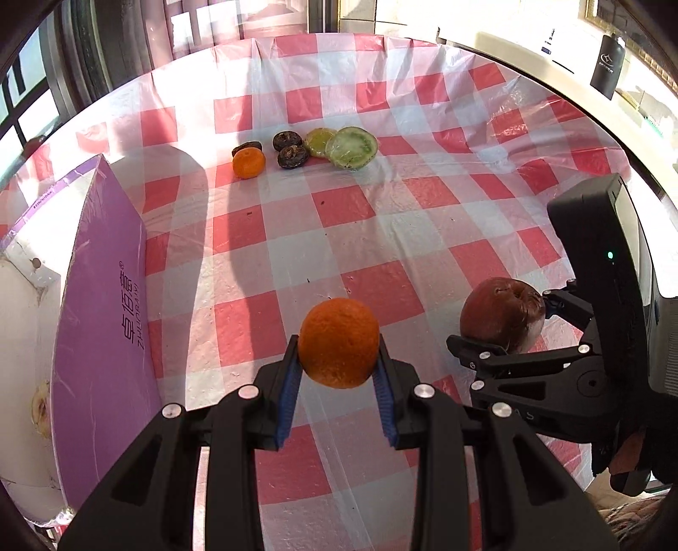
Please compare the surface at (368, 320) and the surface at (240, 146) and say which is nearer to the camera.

The surface at (368, 320)

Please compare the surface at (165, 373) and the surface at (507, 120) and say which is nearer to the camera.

The surface at (165, 373)

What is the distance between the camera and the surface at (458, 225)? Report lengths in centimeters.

26.1 centimeters

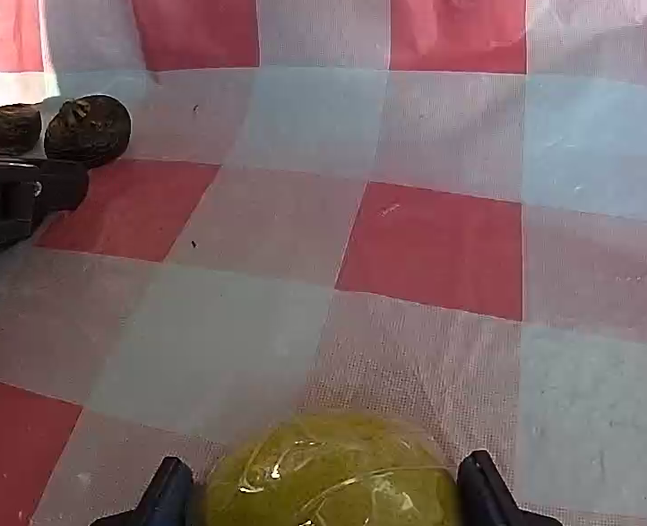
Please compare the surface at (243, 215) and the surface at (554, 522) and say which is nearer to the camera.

The surface at (554, 522)

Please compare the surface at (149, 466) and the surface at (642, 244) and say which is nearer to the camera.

The surface at (149, 466)

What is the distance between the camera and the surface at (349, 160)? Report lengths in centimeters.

20.7 centimeters

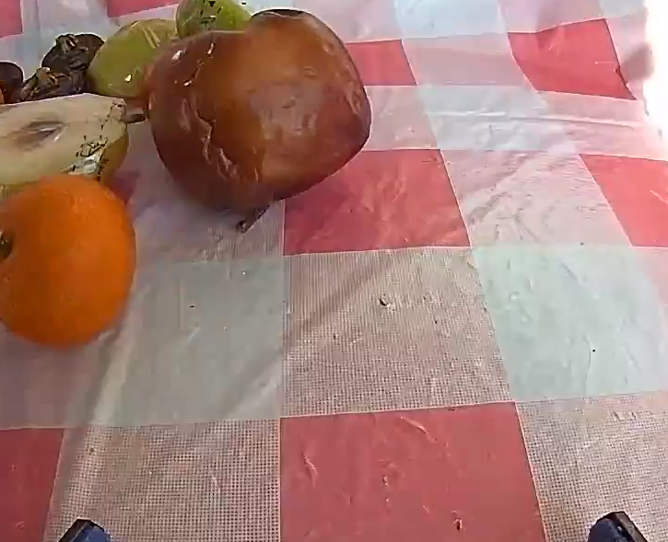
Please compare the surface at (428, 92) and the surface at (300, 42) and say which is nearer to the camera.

The surface at (300, 42)

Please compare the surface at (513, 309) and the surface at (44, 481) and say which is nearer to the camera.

The surface at (44, 481)

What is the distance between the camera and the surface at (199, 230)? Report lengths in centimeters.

18.0 centimeters

